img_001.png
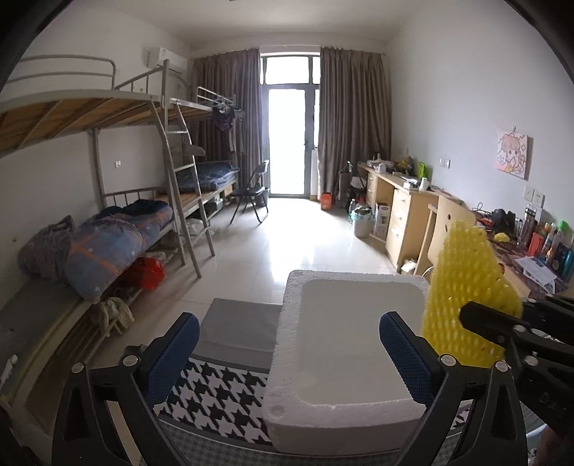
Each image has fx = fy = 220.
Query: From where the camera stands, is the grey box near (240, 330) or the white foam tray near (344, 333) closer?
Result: It looks like the white foam tray is nearer.
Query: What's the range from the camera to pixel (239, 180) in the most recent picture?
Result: Looks like 11.0 ft.
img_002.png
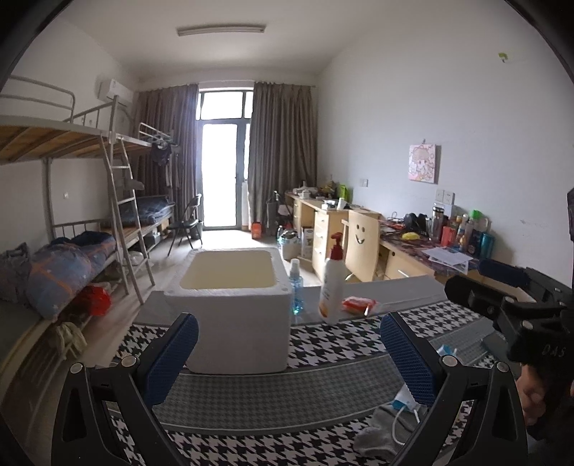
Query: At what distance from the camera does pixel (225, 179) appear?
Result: Depth: 11.9 ft.
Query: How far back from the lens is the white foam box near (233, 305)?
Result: It's about 0.9 ft away.
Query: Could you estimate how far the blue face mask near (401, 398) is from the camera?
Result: Its depth is about 0.8 ft.
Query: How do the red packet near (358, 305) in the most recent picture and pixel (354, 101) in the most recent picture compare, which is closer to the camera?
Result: The nearer one is the red packet near (358, 305) in the most recent picture.
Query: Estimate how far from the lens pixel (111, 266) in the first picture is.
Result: Estimated at 2.6 ft.
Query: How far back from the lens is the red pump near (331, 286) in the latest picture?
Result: The camera is 1.4 ft from the red pump near (331, 286) in the latest picture.
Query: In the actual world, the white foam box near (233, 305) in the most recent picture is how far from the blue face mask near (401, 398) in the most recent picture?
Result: I get 0.9 ft.
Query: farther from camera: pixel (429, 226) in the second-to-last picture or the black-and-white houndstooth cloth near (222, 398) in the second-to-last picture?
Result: Pixel (429, 226) in the second-to-last picture is further away.
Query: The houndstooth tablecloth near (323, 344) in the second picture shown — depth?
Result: Somewhere near 1.3 ft.
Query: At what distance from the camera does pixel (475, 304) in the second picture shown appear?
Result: About 0.3 ft from the camera.
